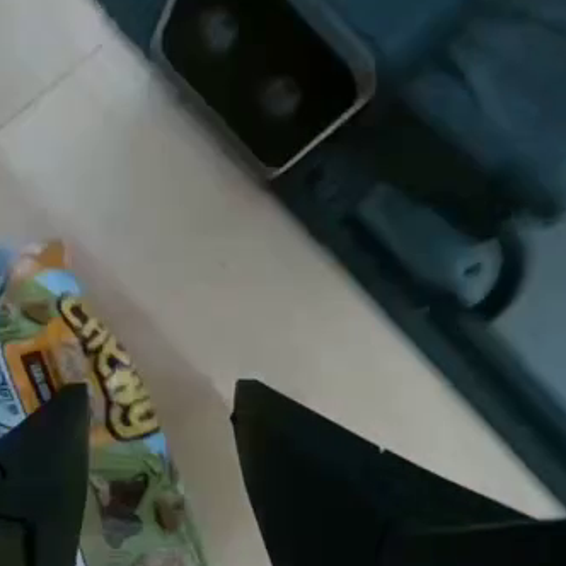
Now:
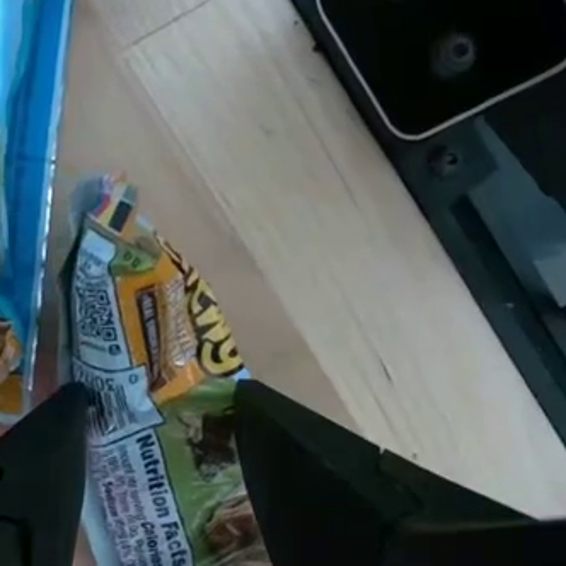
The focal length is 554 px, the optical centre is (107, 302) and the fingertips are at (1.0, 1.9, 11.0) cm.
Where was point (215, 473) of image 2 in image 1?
[122, 540]
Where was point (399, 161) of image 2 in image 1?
[280, 192]
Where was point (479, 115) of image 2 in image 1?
[326, 144]
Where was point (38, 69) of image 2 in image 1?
out of view
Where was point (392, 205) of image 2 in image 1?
[283, 236]
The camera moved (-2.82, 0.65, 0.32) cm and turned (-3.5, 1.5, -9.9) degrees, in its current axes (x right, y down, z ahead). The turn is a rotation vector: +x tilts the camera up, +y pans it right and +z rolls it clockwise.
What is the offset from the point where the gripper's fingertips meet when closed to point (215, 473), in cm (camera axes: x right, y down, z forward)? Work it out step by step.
Match in image 1: (122, 540)
Lens distortion: small
With the camera's turn undone = (122, 540) rotated by (3.5, -1.5, 9.9) degrees = (70, 499)
Shift in x = 70 − 215 = -145 px
Pixels from centre = 70 − 107 = -37 px
Depth = (focal length × move right − pixels from centre × move ahead) / shift = (554 × (-2.82) − (-37) × 0.32) / (-145) = (-1562.28 − (-11.84)) / (-145) = -1550.44 / (-145) = 10.7 cm
Right of the camera = (x − centre x) × depth / focal length = (215 − 107) × 10.7 / 554 = 2.1 cm
Down from the camera = (y − centre y) × depth / focal length = (473 − 302) × 10.7 / 554 = 3.3 cm
From the fingertips = (right, down, depth) − fingertips = (2.1, 3.3, 10.7) − (1.0, 1.9, 11.0) = (1.1, 1.4, -0.3) cm
Between the fingers? maybe
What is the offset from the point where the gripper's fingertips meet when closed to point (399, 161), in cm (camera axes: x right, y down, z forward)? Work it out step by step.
Match in image 1: (280, 192)
Lens distortion: small
With the camera's turn undone = (280, 192) rotated by (3.5, -1.5, 9.9) degrees = (286, 188)
Shift in x = 286 − 399 = -113 px
Pixels from centre = 286 − 107 = 179 px
Depth = (focal length × move right − pixels from centre × move ahead) / shift = (554 × (-2.82) − 179 × 0.32) / (-113) = (-1562.28 − 57.28) / (-113) = -1619.56 / (-113) = 14.3 cm
Right of the camera = (x − centre x) × depth / focal length = (399 − 107) × 14.3 / 554 = 7.5 cm
Down from the camera = (y − centre y) × depth / focal length = (161 − 302) × 14.3 / 554 = -3.6 cm
From the fingertips = (right, down, depth) − fingertips = (7.5, -3.6, 14.3) − (1.0, 1.9, 11.0) = (6.5, -5.5, 3.3) cm
Between the fingers? no
